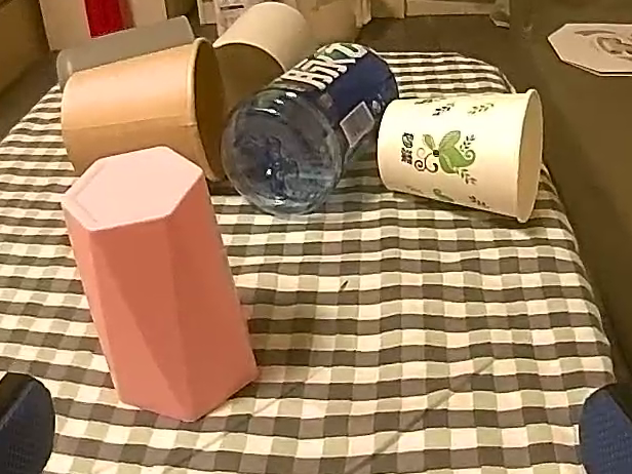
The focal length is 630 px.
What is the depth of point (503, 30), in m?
1.958
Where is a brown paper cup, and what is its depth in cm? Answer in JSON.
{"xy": [163, 100], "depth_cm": 34.3}
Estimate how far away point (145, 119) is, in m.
0.346
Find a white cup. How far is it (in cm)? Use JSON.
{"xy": [471, 151], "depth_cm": 31.4}
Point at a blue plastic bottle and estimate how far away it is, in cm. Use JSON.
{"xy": [294, 136], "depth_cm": 32.8}
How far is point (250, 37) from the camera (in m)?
0.416
